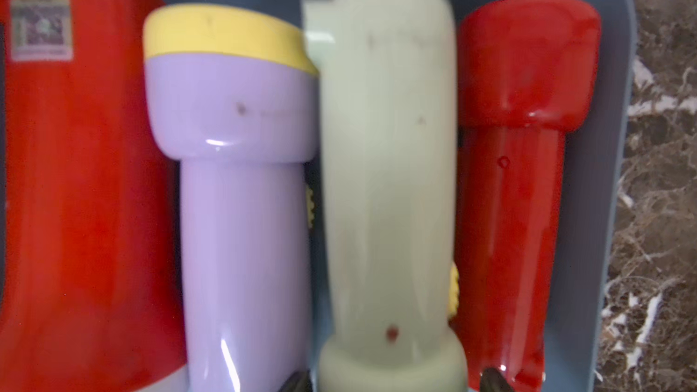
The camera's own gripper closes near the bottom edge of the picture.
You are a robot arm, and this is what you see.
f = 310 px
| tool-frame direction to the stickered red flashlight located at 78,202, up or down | up |
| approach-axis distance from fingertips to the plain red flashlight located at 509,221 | 0.027 m |
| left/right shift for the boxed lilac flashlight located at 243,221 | left by 0.041 m |
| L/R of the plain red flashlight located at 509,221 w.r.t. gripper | right |
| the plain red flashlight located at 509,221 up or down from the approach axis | up |
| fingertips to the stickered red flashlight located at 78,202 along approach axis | 0.010 m |
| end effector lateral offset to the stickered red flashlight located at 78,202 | left by 0.082 m |
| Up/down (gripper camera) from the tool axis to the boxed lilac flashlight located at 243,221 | up |
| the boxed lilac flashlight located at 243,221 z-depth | 0.085 m |
